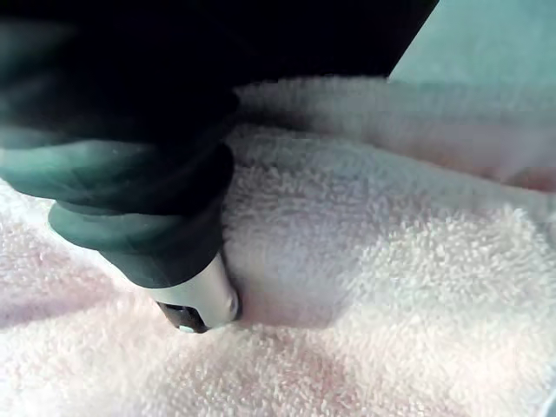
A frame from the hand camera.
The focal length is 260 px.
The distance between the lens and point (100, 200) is 2.7 inches.
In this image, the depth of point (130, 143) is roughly 2.2 inches.
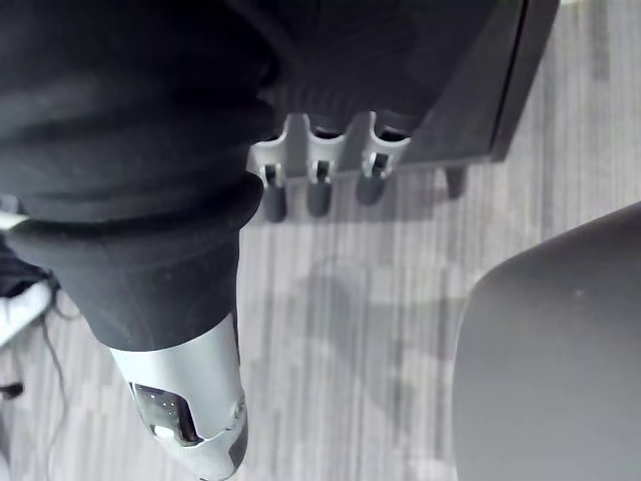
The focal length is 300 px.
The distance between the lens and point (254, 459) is 26.5 inches.
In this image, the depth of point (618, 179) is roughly 18.3 inches.
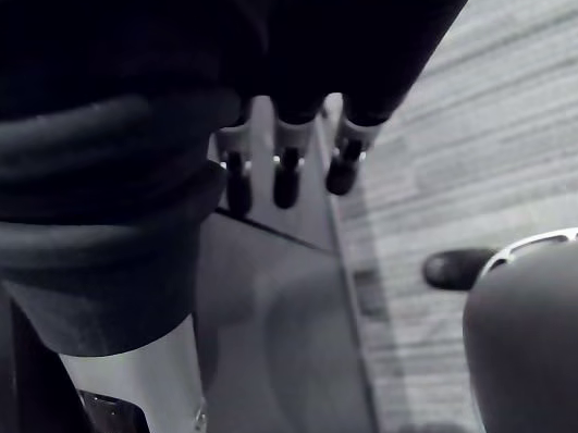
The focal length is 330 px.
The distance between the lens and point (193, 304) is 2.9 inches.
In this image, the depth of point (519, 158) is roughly 20.4 inches.
